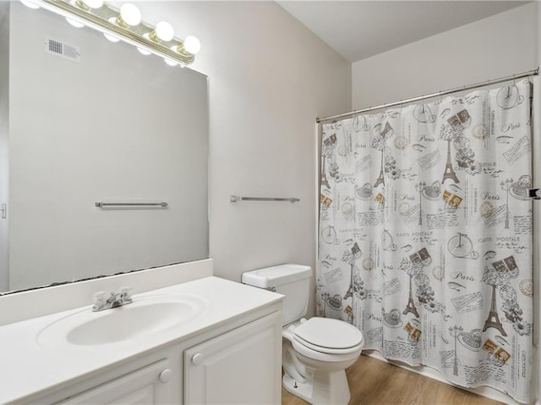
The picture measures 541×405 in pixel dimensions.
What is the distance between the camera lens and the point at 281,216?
2114mm

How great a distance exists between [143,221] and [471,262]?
6.12 feet

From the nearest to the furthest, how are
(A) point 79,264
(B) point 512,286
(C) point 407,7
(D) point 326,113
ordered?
(A) point 79,264
(B) point 512,286
(C) point 407,7
(D) point 326,113

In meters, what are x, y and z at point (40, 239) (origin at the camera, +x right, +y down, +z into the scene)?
(-0.85, 0.14, 1.10)

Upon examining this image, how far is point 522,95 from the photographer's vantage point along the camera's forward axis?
155 cm

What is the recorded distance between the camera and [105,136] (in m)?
1.27

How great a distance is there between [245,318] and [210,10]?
1636mm

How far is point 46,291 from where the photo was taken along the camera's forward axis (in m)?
1.09

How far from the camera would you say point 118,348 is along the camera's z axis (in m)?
0.83

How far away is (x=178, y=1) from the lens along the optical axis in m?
1.49

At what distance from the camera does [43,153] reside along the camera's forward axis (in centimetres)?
110

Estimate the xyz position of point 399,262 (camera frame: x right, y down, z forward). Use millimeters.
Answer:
(910, 425, 1999)

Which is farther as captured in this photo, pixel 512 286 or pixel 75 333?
pixel 512 286

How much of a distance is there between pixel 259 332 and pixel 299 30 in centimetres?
219

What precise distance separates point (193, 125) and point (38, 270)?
93 cm

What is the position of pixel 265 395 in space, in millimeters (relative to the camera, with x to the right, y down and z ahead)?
(-19, 795, 1189)

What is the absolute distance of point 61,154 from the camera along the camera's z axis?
45.0 inches

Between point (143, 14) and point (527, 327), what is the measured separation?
2542 millimetres

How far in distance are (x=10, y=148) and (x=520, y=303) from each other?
2464mm

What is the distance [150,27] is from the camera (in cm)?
135

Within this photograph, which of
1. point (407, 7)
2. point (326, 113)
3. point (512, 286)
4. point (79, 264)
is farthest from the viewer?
point (326, 113)

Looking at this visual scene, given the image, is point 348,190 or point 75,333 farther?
point 348,190

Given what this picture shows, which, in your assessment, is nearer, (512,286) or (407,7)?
(512,286)
